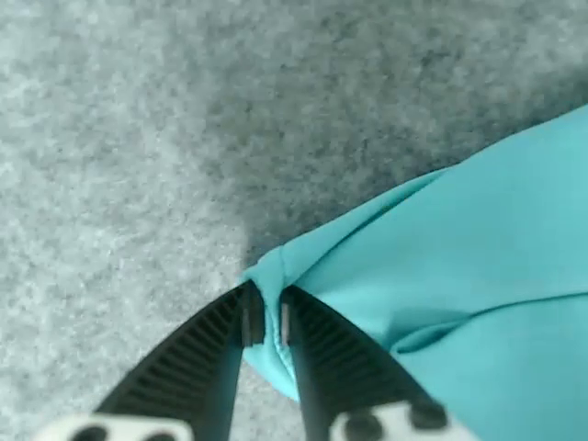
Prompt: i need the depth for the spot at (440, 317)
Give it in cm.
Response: about 12.9 centimeters

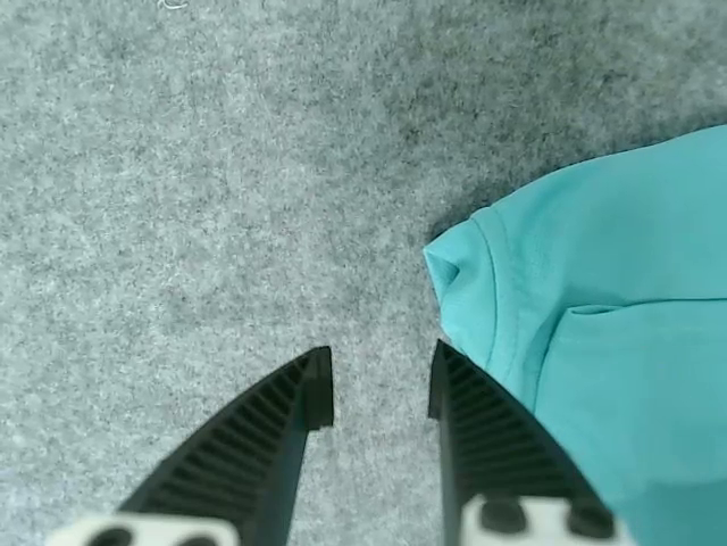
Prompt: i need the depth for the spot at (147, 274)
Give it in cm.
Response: about 20.7 centimeters

